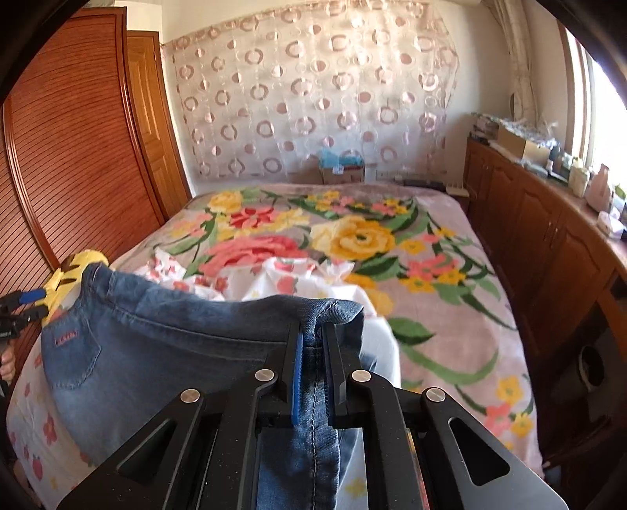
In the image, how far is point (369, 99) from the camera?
1381mm

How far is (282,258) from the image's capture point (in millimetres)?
802

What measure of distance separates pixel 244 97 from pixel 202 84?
42.0 cm

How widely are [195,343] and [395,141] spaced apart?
181.6 centimetres

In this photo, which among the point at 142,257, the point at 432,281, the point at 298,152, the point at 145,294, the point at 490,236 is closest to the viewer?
the point at 145,294

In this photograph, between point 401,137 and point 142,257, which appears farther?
point 401,137

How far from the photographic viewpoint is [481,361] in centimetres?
42.0

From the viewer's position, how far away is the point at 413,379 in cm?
42.5

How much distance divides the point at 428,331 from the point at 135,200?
1.361m

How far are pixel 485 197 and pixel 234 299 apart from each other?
1.625 metres

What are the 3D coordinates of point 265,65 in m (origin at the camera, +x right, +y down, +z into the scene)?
(-0.339, -1.494, 1.288)

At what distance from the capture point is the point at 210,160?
1.854 meters

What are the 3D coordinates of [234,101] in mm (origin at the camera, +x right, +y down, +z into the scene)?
(-602, -1311, 1492)

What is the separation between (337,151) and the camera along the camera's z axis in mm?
1683

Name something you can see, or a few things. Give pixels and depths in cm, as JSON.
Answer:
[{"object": "floral blanket", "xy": [430, 251], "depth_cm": 75.5}]

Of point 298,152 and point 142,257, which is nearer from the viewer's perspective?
point 142,257

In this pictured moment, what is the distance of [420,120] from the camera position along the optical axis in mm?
1362

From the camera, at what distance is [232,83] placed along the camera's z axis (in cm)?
139.2
